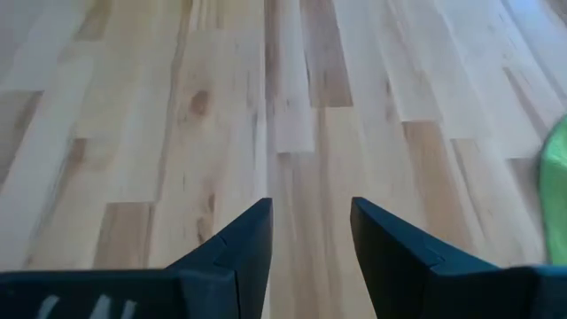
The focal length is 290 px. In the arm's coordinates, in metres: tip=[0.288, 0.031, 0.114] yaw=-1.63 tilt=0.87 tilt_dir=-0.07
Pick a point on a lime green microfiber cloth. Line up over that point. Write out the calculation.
Lime green microfiber cloth: at (554, 154)
Spot straight below the gripper: (298, 264)
Offset right in the picture ≈ 0.243 m
Offset up in the picture ≈ 0.099 m
Picture right, in the arm's axes = (cos(yaw), sin(yaw)) = (cos(-1.63), sin(-1.63)) = (-0.059, -0.998)
Picture up, in the arm's axes = (-sin(yaw), cos(yaw)) = (0.998, -0.059)
Move = offset right × picture right + offset up × picture up = 0.243 × (-0.059, -0.998) + 0.099 × (0.998, -0.059) = (0.084, -0.248) m
New position = tip + move = (0.288, 0.031) + (0.084, -0.248) = (0.372, -0.217) m
Length of the move = √(0.084² + (-0.248)²) = 0.262 m
Lined up already (within 0.02 m)? 0.262 ≥ 0.02, so no
